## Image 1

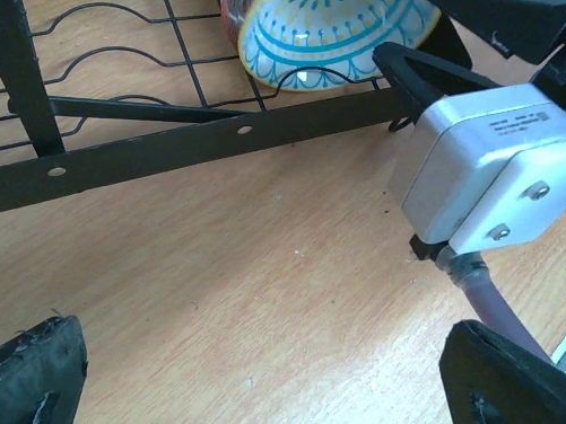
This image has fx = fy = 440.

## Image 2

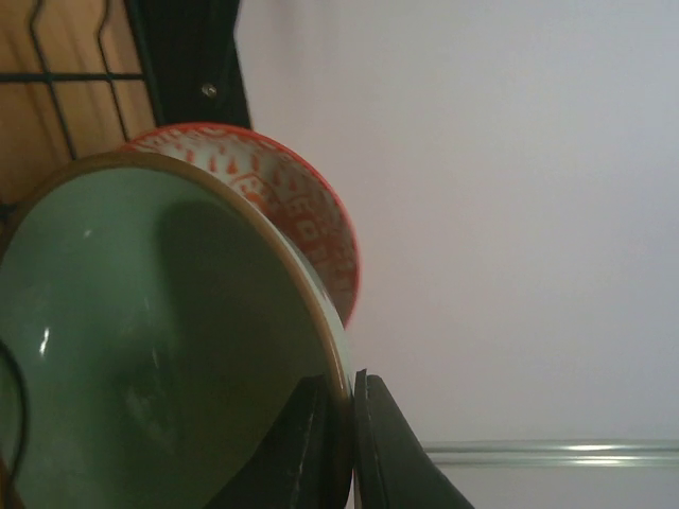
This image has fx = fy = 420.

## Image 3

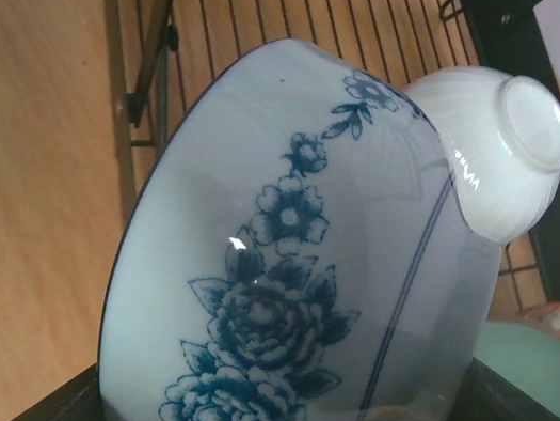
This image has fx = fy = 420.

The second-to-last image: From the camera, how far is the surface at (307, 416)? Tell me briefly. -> Depth: 7.1 cm.
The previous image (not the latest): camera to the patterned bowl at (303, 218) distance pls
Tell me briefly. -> Its depth is about 16.0 cm.
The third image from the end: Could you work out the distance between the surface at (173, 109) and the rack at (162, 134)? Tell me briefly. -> Close to 1.3 cm.
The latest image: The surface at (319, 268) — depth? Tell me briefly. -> Somewhere near 6.4 cm.
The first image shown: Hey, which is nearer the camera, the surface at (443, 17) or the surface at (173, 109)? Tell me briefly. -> The surface at (173, 109), it seems.
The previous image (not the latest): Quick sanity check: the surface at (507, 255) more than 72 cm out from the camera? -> no
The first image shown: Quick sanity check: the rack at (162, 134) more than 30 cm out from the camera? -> no
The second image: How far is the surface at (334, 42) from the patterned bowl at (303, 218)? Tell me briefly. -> Looks like 29.5 cm.
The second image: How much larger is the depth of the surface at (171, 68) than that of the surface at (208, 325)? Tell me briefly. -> The gap is 6.5 cm.
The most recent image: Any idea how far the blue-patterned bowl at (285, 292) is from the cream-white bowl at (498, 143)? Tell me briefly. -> Just about 19.3 cm.
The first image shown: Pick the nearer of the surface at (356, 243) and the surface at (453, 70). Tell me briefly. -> The surface at (453, 70) is nearer the lens.
